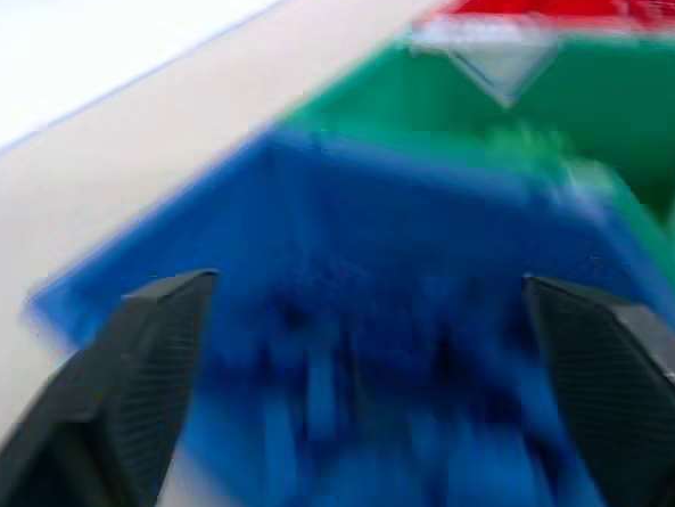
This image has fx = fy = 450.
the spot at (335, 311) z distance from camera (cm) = 21.3
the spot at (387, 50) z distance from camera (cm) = 27.3
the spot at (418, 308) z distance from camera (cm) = 20.0
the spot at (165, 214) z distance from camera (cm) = 17.0
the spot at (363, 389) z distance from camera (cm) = 18.0
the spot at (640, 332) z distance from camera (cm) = 6.7
